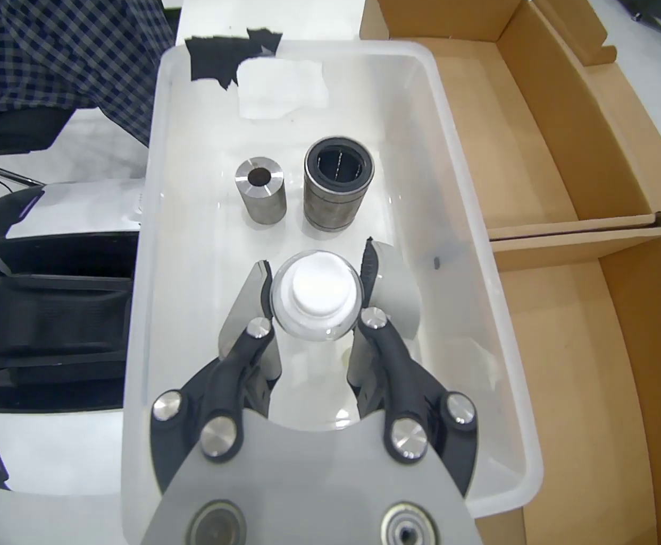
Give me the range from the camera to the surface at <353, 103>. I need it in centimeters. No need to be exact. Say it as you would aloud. Twenty-two centimetres
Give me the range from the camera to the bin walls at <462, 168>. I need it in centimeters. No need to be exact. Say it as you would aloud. Sixteen centimetres
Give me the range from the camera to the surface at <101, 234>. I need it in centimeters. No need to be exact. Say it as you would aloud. Forty-five centimetres
